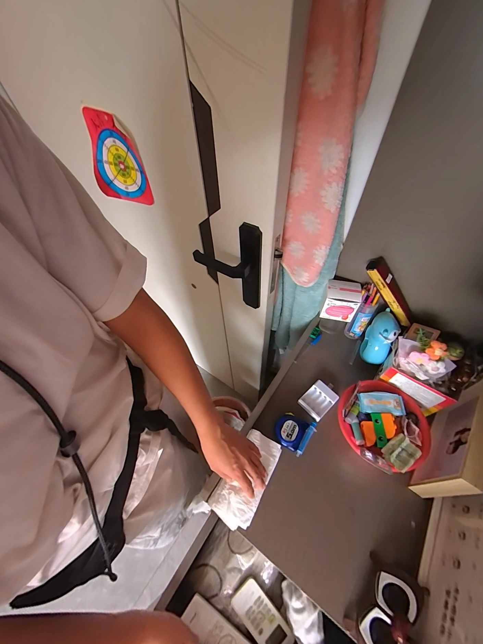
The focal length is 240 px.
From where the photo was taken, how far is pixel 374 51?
324mm

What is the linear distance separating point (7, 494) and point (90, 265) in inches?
7.65

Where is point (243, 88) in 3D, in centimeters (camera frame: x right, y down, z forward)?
(0.3, -32.6, 33.7)

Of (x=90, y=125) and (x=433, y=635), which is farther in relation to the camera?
(x=90, y=125)

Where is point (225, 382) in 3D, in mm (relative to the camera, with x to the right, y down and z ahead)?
(-79, 306, 1217)

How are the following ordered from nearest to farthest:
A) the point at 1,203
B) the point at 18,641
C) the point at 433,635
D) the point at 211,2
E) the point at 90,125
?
1. the point at 1,203
2. the point at 18,641
3. the point at 211,2
4. the point at 433,635
5. the point at 90,125

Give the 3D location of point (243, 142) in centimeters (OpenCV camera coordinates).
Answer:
(0.2, -27.5, 36.9)

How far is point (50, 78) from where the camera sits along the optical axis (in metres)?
0.497

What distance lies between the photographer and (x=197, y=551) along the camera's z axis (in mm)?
474

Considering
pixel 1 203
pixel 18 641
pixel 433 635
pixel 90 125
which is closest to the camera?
pixel 1 203

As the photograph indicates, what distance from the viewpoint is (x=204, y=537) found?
0.486m

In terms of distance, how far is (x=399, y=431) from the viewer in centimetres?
48.1

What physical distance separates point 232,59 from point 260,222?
0.213m

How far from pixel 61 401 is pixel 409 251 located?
610 millimetres

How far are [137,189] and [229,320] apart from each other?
421mm

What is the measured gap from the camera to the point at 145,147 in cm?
49.0

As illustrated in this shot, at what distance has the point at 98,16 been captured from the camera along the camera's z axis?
0.400m

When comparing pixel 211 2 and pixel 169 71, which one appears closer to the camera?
pixel 211 2

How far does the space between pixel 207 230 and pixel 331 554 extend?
2.186ft

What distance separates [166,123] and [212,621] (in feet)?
2.883

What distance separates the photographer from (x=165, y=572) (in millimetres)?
844

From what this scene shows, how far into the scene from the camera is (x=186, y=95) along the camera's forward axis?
14.22 inches

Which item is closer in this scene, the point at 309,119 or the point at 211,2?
the point at 211,2
